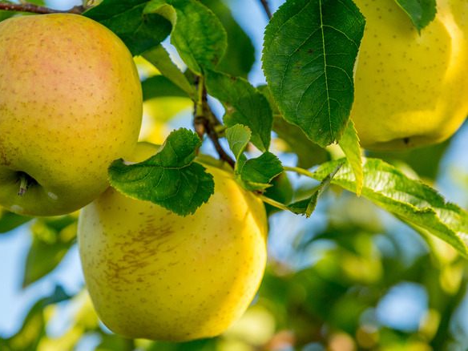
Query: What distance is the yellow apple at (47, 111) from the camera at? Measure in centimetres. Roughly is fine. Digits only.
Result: 34
